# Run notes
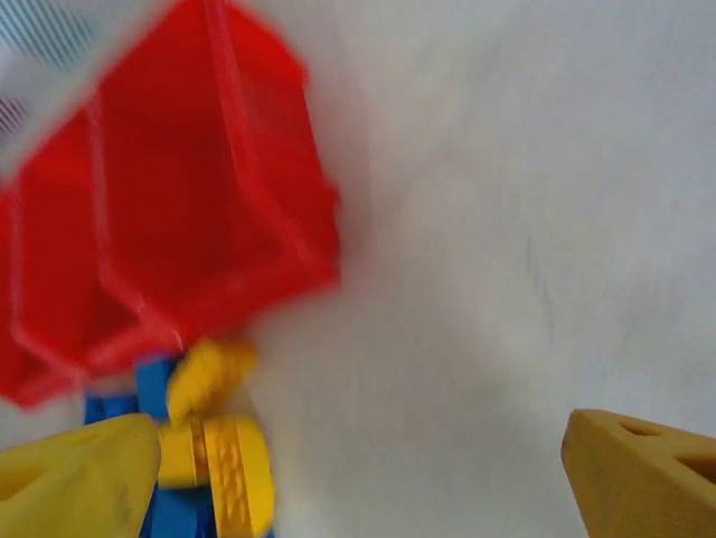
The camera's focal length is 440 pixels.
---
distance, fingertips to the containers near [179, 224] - 242 millimeters.
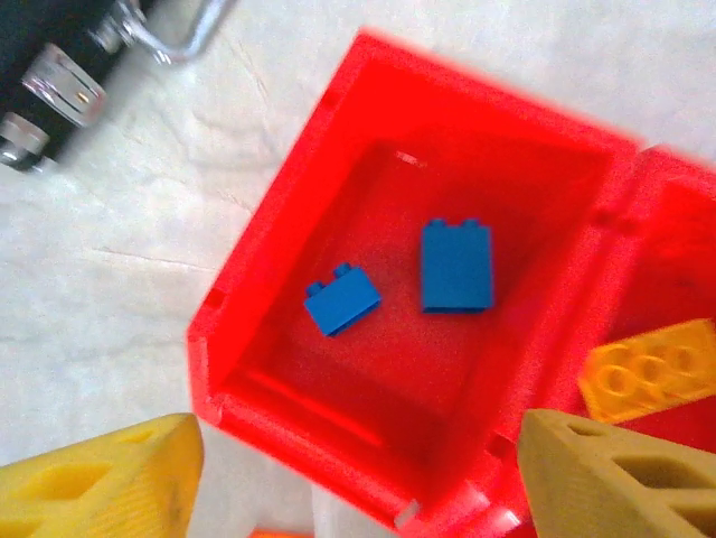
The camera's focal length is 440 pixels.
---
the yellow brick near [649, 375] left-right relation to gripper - Right.
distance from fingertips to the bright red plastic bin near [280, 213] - 98 millimeters.
